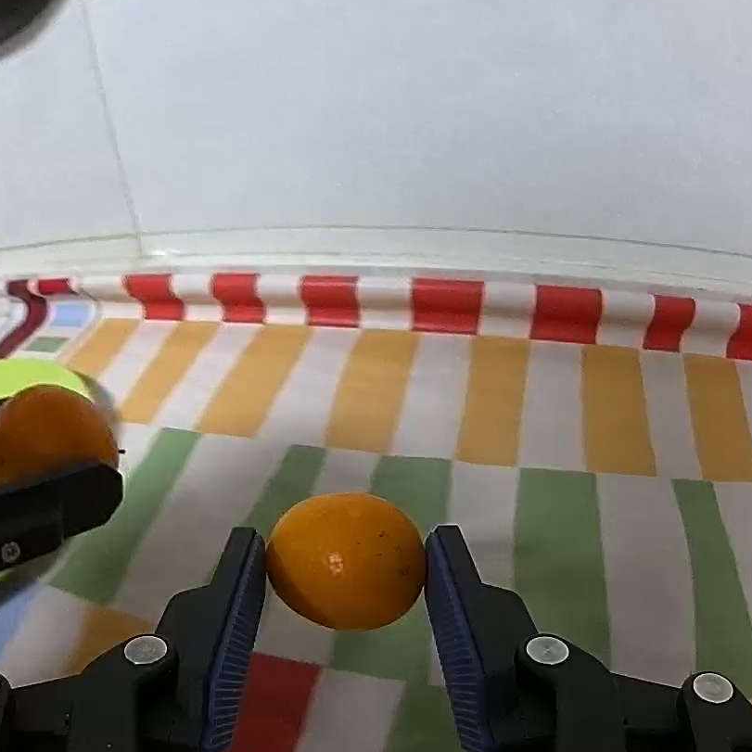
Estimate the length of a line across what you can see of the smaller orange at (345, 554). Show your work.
Actual size: about 2.9 cm
Endpoints: (345, 492), (345, 630)
Size in pixels = 630 - 492 = 138 px
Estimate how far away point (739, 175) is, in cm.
26.4
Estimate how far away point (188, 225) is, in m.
0.39
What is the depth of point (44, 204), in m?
0.40
